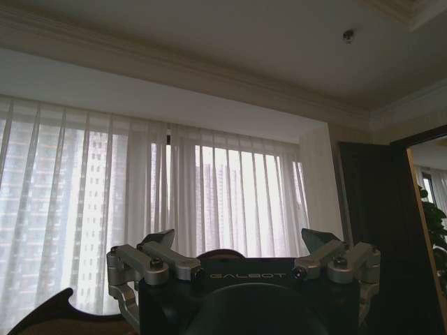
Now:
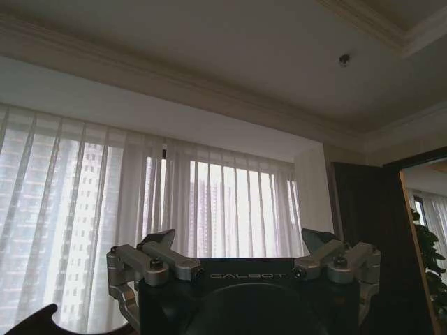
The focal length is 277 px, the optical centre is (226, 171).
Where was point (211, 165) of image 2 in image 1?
[216, 149]
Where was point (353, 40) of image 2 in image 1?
[357, 14]
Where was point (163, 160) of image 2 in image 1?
[168, 146]
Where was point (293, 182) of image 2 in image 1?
[299, 163]
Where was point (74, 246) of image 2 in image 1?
[86, 232]
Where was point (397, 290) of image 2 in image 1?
[404, 267]
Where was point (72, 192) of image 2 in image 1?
[81, 180]
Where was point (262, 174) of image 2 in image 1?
[267, 157]
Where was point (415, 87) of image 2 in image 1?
[423, 61]
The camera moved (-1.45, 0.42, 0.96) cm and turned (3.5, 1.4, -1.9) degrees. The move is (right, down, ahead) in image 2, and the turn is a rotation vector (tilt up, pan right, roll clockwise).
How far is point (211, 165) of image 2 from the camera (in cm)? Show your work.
Match in image 1: (216, 149)
Lens distortion: small
Corrected for the turn = (216, 149) rotated by (-3.5, -1.4, 1.9) degrees = (210, 166)
Shift in x = 210 - 211 = -1 px, too small to triangulate
Depth by eye: about 309.2 cm
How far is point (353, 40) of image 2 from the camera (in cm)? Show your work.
Match in image 1: (357, 14)
Lens distortion: small
Corrected for the turn = (357, 14) rotated by (-3.5, -1.4, 1.9) degrees = (350, 41)
Shift in x = 350 - 353 = -3 px, too small to triangulate
Depth by eye: about 172.4 cm
